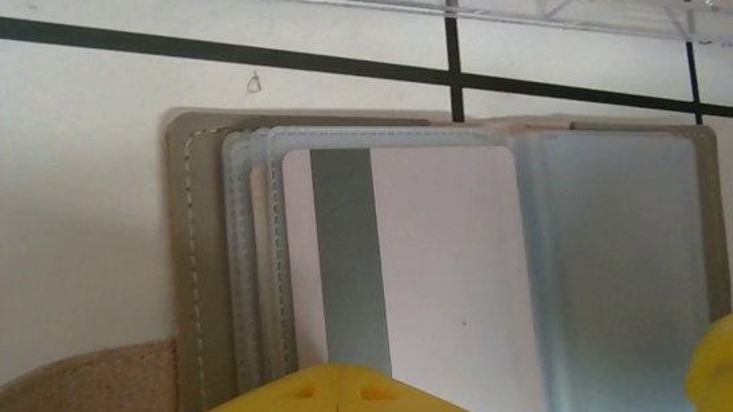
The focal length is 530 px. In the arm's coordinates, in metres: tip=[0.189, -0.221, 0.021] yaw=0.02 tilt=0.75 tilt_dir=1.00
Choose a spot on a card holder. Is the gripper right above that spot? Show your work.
Card holder: pixel (615, 302)
Spot straight below the gripper: (306, 377)
Offset right in the image ≈ 0.082 m
Offset up in the image ≈ 0.012 m
Image right, in the arm's axes = (cos(yaw), sin(yaw)) = (cos(0.02), sin(0.02)) = (1.000, 0.020)
Image up, in the arm's axes = (-sin(yaw), cos(yaw)) = (-0.020, 1.000)
Move = offset right · image right + offset up · image up = 0.082 · (1.000, 0.020) + 0.012 · (-0.020, 1.000) = (0.082, 0.014) m
Target = tip + move = (0.189, -0.221) + (0.082, 0.014) = (0.271, -0.207) m
Distance to move = √(0.082² + 0.014²) = 0.083 m
Lined up (within 0.02 m)? 0.083 ≥ 0.02, so no
